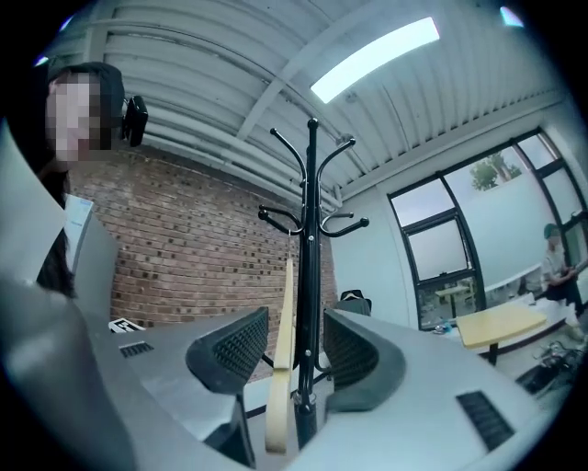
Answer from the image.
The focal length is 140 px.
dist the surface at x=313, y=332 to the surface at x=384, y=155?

Around 2.35m.

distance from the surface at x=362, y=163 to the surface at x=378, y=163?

Around 0.29m.

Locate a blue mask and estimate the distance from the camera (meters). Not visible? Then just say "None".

None

